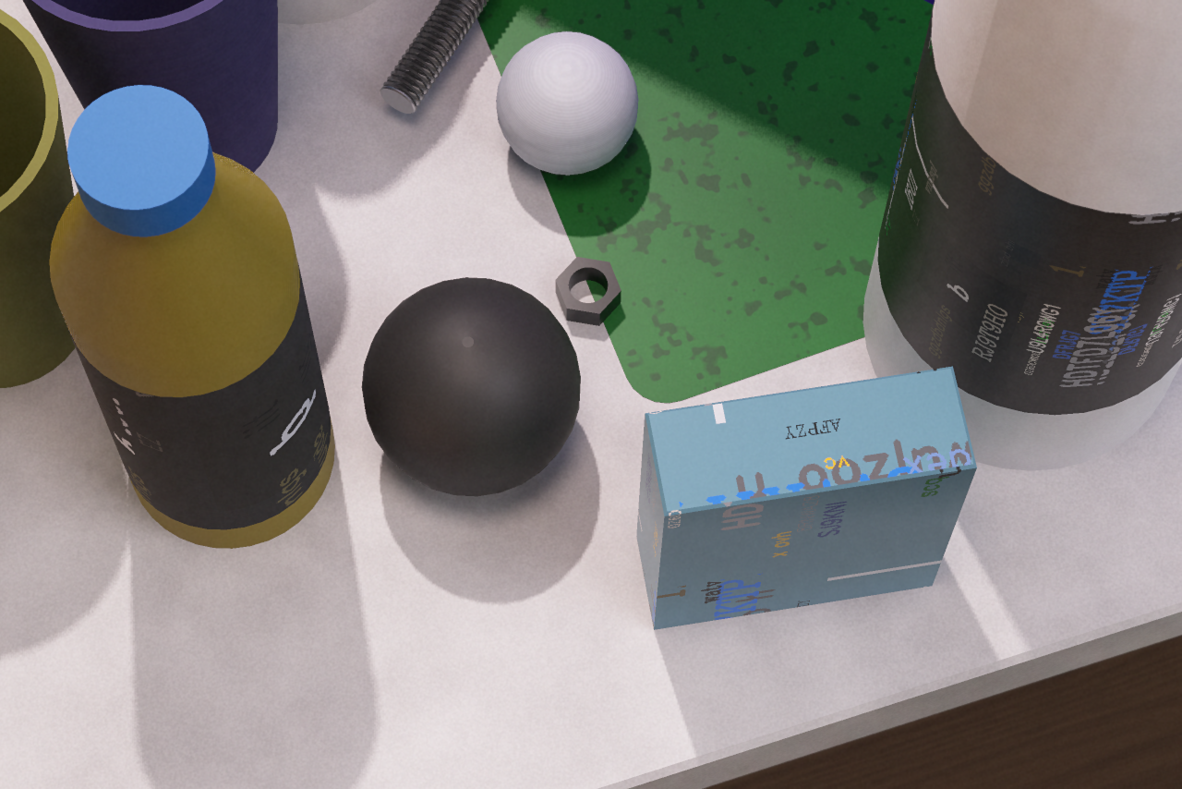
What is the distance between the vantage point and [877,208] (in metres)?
0.773

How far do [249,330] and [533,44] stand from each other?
16.8 centimetres

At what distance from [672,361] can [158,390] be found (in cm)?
17.3

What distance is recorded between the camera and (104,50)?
2.224ft

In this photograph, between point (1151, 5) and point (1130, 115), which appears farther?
point (1130, 115)

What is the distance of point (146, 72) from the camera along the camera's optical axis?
0.689 m

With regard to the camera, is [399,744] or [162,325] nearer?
[162,325]

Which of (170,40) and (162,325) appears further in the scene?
(170,40)

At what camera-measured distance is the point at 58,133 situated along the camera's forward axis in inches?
25.98

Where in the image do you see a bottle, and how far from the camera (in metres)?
(191,322), 0.611 metres

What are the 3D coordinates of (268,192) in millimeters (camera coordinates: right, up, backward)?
(-75, 47, -632)

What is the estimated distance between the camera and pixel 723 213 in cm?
77.1

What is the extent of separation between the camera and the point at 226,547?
73.1 cm

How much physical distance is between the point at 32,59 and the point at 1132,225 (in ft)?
0.875

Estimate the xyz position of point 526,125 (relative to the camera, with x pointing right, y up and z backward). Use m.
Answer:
(-0.018, 0.074, -0.747)

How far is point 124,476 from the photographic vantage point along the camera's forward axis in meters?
0.739

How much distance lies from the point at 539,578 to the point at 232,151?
146mm

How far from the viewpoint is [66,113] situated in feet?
2.568

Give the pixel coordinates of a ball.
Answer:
(567,103)
